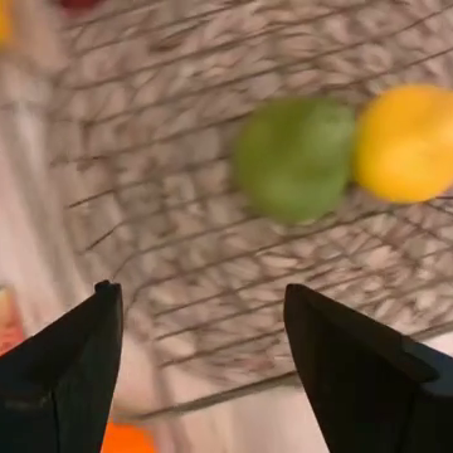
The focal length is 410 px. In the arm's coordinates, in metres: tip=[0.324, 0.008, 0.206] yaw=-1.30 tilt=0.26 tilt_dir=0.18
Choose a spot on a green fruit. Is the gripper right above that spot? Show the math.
Green fruit: pixel (293, 159)
Spot straight below the gripper: (178, 226)
Offset right in the picture ≈ 0.060 m
Offset up in the picture ≈ 0.046 m
Picture right, in the arm's axes = (cos(yaw), sin(yaw)) = (cos(-1.30), sin(-1.30)) = (0.267, -0.964)
Picture up, in the arm's axes = (-sin(yaw), cos(yaw)) = (0.964, 0.267)
Move = offset right * picture right + offset up * picture up = 0.060 * (0.267, -0.964) + 0.046 * (0.964, 0.267) = (0.060, -0.046) m
Target = tip + move = (0.324, 0.008) + (0.060, -0.046) = (0.384, -0.038) m
Distance to move = sqrt(0.060^2 + (-0.046)^2) = 0.076 m
Lined up (within 0.02 m)? 0.076 >= 0.02, so no
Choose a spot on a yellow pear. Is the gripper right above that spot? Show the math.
Yellow pear: pixel (419, 139)
Spot straight below the gripper: (178, 226)
Offset right in the picture ≈ 0.135 m
Offset up in the picture ≈ 0.057 m
Picture right, in the arm's axes = (cos(yaw), sin(yaw)) = (cos(-1.30), sin(-1.30)) = (0.267, -0.964)
Picture up, in the arm's axes = (-sin(yaw), cos(yaw)) = (0.964, 0.267)
Move = offset right * picture right + offset up * picture up = 0.135 * (0.267, -0.964) + 0.057 * (0.964, 0.267) = (0.091, -0.115) m
Target = tip + move = (0.324, 0.008) + (0.091, -0.115) = (0.415, -0.107) m
Distance to move = sqrt(0.091^2 + (-0.115)^2) = 0.147 m
Lined up (within 0.02 m)? 0.147 >= 0.02, so no
